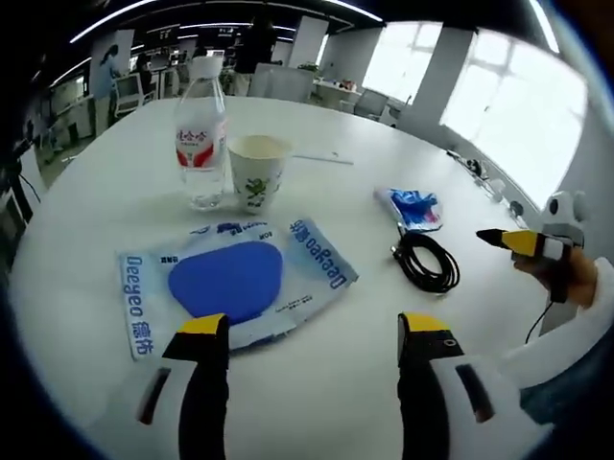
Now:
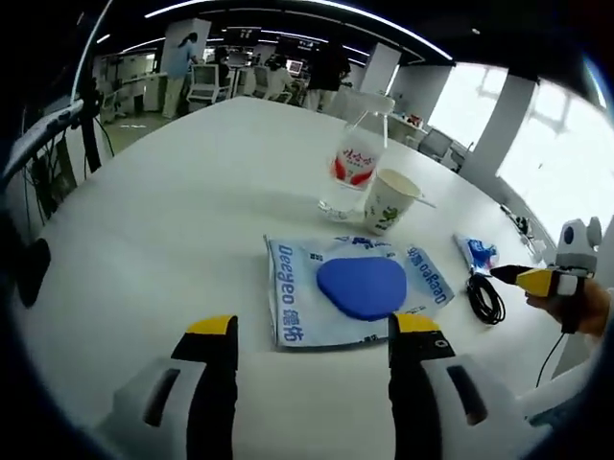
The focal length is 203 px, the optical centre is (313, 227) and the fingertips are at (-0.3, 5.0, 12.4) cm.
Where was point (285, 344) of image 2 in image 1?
[137, 357]
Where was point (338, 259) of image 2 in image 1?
[193, 256]
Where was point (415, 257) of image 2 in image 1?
[301, 231]
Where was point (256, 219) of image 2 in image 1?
[127, 233]
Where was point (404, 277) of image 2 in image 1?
[280, 261]
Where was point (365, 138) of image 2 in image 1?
[194, 112]
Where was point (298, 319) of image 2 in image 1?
[149, 330]
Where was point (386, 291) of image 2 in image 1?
[254, 284]
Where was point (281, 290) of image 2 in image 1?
[128, 304]
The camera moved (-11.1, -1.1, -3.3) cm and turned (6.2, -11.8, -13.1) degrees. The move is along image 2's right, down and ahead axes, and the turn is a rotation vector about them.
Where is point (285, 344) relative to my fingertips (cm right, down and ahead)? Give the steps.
Same point in image 1: (137, 357)
Lens distortion: too large to triangulate
Depth by eye ≈ 13.5 cm
Right of the camera ≈ -2.1 cm
Down from the camera ≈ 8.9 cm
From the fingertips = (right, down, depth) - fingertips = (-2.1, 8.9, 13.5) - (-0.3, 5.0, 12.4) = (-1.8, 3.9, 1.1) cm
Between the fingers? no
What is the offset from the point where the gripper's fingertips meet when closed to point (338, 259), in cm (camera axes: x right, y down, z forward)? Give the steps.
Same point in image 1: (193, 256)
Lens distortion: too large to triangulate
Depth by eye ≈ 21.5 cm
Right of the camera = (x - centre x) * depth / focal length = (338 - 313) * 21.5 / 203 = 2.6 cm
Down from the camera = (y - centre y) * depth / focal length = (259 - 227) * 21.5 / 203 = 3.4 cm
From the fingertips = (right, down, depth) - fingertips = (2.6, 3.4, 21.5) - (-0.3, 5.0, 12.4) = (2.9, -1.6, 9.1) cm
Between the fingers? no
